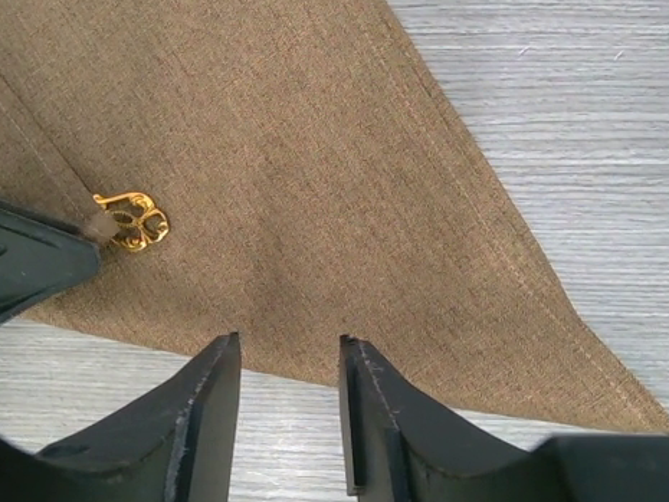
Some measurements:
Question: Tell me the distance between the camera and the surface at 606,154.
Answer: 0.247 meters.

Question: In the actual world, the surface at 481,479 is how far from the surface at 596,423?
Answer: 0.210 meters.

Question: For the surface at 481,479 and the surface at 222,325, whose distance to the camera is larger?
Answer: The surface at 222,325.

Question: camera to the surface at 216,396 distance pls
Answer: 0.109 meters.

